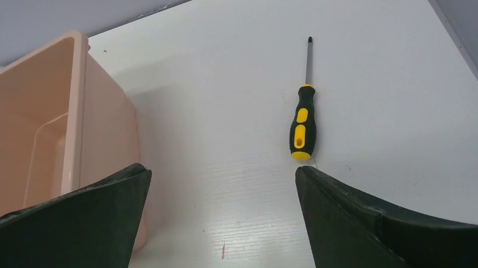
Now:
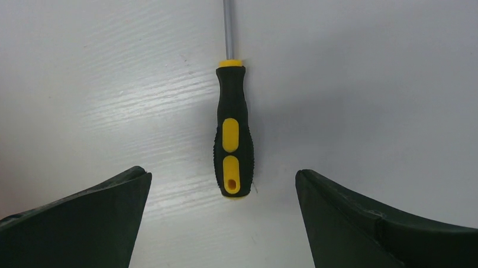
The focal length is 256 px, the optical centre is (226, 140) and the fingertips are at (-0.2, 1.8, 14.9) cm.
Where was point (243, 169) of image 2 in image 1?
[308, 134]
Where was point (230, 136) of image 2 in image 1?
[301, 116]
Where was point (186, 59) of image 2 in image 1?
[282, 90]
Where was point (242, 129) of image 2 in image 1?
[310, 115]
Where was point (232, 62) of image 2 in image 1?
[308, 85]
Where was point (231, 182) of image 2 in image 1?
[299, 140]
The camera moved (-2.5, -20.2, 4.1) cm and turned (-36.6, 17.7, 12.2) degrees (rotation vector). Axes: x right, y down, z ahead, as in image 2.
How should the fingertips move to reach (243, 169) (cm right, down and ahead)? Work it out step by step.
Match in image 1: (308, 134)
Lens distortion: small
Without the rotation = (308, 134) rotated by (36.6, -17.7, -12.2) degrees = (210, -68)
Parallax in y = -68 - 169 = -237 px
Pixels from centre = -68 - 140 = -208 px
Depth = (focal length × move down - pixels from centre × move ahead) / parallax = (256 × (-20.2) - (-208) × 4.1) / (-237) = (-5171.2 - (-852.8)) / (-237) = -4318.4 / (-237) = 18.2 cm
Right of the camera = (x - centre x) × depth / focal length = (243 - 226) × 18.2 / 256 = 1.2 cm
Down from the camera = (y - centre y) × depth / focal length = (169 - 140) × 18.2 / 256 = 2.1 cm
Offset = (right, down, depth) - fingertips = (1.2, 2.1, 18.2) - (-0.2, 1.8, 14.9) = (1.4, 0.3, 3.3) cm
Would the fingertips close on that exact spot? no
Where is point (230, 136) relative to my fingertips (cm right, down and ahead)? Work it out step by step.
Match in image 1: (301, 116)
Lens distortion: small
Without the rotation = (301, 116) rotated by (36.6, -17.7, -12.2) degrees = (198, -97)
Parallax in y = -97 - 136 = -233 px
Pixels from centre = -97 - 140 = -237 px
Depth = (focal length × move down - pixels from centre × move ahead) / parallax = (256 × (-20.2) - (-237) × 4.1) / (-233) = (-5171.2 - (-971.7)) / (-233) = -4199.5 / (-233) = 18.0 cm
Right of the camera = (x - centre x) × depth / focal length = (230 - 226) × 18.0 / 256 = 0.3 cm
Down from the camera = (y - centre y) × depth / focal length = (136 - 140) × 18.0 / 256 = -0.3 cm
Offset = (right, down, depth) - fingertips = (0.3, -0.3, 18.0) - (-0.2, 1.8, 14.9) = (0.5, -2.1, 3.1) cm
Would the fingertips close on that exact spot? no
